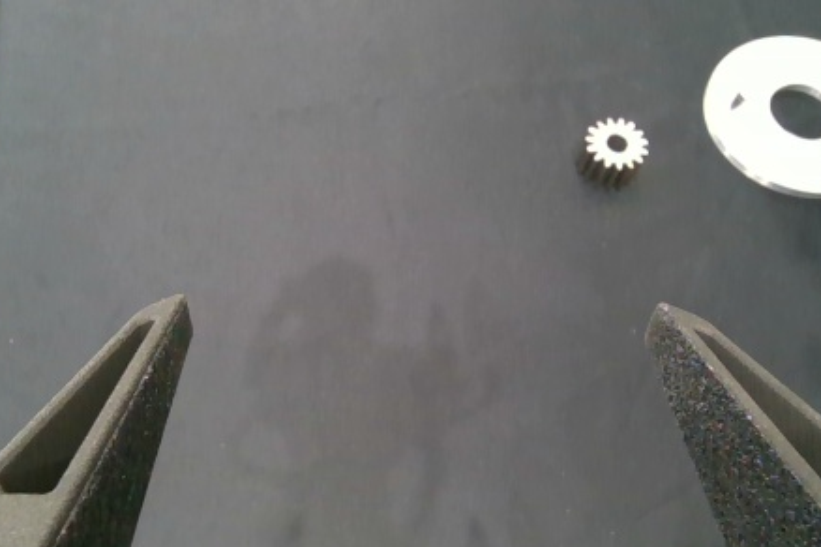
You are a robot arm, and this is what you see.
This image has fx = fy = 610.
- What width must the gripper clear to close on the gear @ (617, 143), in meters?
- Approximately 0.041 meters.
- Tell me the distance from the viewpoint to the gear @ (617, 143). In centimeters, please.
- Approximately 42.7 centimeters.
